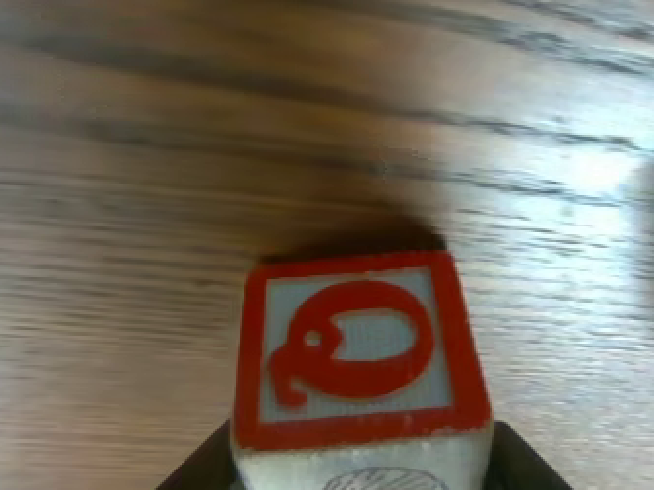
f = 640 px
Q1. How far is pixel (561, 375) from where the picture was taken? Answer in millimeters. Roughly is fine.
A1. 115 mm

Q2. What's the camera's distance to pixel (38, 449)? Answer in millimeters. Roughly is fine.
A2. 126 mm

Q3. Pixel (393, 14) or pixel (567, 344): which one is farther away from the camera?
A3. pixel (567, 344)

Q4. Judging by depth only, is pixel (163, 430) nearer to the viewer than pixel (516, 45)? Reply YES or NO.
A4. NO

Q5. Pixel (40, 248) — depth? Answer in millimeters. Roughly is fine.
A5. 90 mm

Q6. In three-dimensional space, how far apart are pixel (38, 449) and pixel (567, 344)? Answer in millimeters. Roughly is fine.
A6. 101 mm

